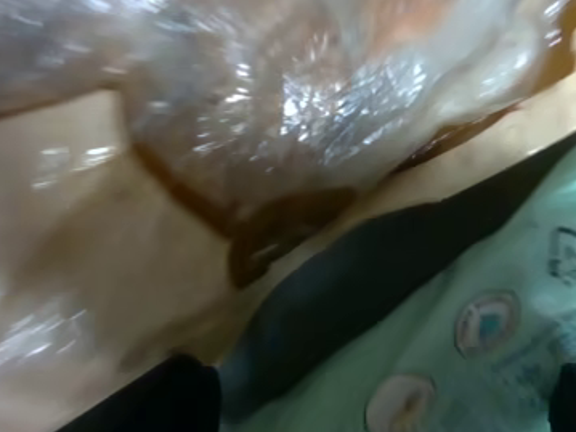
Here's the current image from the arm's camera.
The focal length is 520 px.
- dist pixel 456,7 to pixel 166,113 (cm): 4.2
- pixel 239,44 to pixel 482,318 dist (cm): 5.6
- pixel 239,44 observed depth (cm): 6.8
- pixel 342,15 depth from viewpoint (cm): 6.9
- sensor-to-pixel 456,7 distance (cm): 7.0
